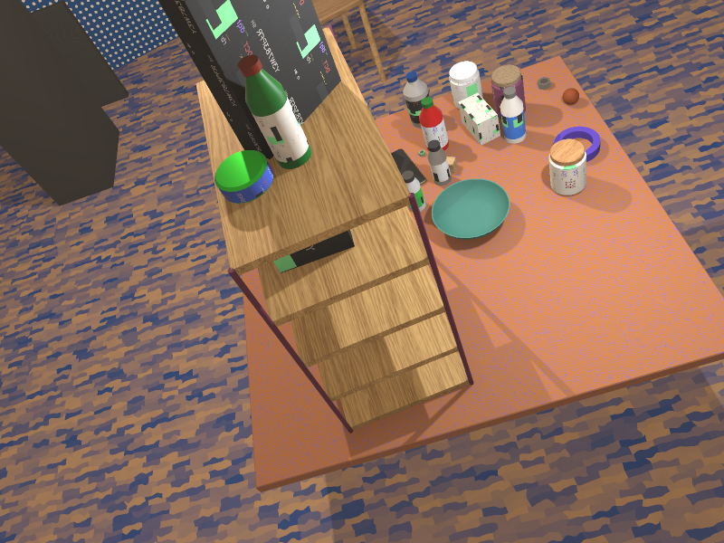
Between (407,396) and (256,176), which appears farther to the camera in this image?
(407,396)

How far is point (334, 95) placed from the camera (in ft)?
3.45

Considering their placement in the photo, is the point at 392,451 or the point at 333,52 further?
the point at 392,451

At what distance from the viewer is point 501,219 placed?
1.51 metres

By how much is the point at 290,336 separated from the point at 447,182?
0.57 metres

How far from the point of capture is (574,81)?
1756mm

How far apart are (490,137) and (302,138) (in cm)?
88.3

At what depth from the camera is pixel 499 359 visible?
1330 millimetres

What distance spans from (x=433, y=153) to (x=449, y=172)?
8.6 centimetres

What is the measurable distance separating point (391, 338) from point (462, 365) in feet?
0.60

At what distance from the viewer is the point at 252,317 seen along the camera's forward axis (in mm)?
1584

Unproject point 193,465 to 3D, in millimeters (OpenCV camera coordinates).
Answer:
(-587, 675, 2211)

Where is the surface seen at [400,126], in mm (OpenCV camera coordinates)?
(112, -422, 1849)

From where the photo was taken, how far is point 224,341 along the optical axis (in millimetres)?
2494

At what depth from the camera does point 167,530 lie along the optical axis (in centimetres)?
209.5

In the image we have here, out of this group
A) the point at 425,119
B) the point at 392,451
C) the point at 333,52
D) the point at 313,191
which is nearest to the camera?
the point at 313,191

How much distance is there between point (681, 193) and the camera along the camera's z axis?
2307mm

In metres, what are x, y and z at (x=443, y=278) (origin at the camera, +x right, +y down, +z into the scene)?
(0.192, 0.016, 1.491)

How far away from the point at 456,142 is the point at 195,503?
1445mm

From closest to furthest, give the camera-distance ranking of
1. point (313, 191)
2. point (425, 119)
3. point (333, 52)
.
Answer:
point (313, 191) → point (333, 52) → point (425, 119)

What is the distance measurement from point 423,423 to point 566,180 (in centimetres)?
65.7

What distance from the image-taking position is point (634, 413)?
1899 millimetres
